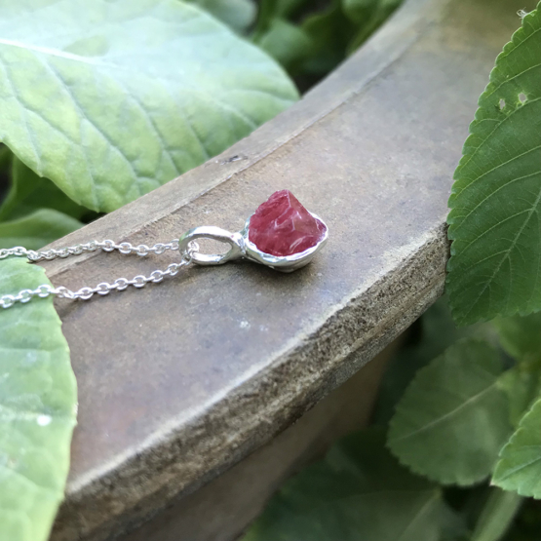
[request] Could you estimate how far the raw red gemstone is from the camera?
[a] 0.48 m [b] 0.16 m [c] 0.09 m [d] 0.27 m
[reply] c
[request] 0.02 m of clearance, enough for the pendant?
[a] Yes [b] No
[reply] a
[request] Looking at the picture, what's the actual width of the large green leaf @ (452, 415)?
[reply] 0.02 m
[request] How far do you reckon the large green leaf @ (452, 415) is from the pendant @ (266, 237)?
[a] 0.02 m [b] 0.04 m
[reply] b
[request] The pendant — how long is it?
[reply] 0.02 m
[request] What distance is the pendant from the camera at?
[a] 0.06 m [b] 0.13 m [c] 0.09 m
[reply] c
